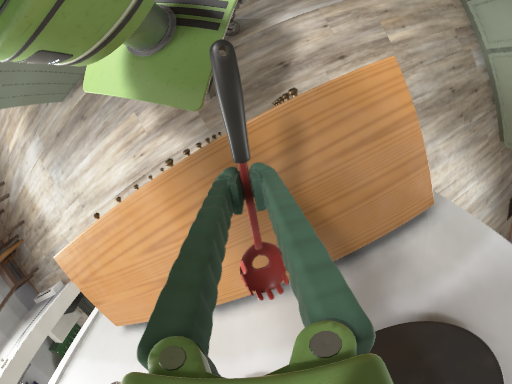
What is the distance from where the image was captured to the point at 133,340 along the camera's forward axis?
48.5cm

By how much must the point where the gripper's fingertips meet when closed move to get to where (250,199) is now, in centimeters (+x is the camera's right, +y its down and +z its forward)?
(0.4, 1.6, 0.0)

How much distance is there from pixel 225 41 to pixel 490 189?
8.142ft

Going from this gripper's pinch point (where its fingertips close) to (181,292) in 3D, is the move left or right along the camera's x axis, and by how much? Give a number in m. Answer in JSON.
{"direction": "left", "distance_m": 0.021}

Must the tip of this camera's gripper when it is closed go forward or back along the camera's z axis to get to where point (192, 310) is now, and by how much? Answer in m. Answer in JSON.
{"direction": "back", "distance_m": 0.158}

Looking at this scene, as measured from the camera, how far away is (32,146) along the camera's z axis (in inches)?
46.15

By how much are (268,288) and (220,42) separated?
0.303 meters

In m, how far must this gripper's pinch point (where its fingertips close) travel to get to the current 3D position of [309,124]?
0.159

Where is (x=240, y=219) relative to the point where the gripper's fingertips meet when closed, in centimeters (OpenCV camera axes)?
(-1.7, 5.6, 14.7)

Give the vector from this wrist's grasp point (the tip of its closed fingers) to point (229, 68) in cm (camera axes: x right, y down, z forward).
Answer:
(-1.4, -10.4, -5.7)

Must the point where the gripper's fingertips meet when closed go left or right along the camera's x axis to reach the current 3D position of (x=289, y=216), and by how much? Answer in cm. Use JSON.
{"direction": "right", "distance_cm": 3.0}

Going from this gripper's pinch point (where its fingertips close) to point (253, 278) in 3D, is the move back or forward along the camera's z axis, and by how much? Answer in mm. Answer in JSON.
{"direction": "forward", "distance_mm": 54}

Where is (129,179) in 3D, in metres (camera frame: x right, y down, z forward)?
(-0.822, -0.081, 1.268)

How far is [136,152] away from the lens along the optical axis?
47.42 inches

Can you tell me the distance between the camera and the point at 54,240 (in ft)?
4.940

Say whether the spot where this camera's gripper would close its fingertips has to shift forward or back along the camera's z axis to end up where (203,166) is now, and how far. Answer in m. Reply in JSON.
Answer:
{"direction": "forward", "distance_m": 0.114}

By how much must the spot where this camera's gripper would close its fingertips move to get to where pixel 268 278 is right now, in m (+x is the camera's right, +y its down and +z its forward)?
(0.027, 0.130, 0.061)

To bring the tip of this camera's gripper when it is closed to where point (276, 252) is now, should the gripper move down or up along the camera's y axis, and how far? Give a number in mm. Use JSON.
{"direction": "down", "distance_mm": 86}

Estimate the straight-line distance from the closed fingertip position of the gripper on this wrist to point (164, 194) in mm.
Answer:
203
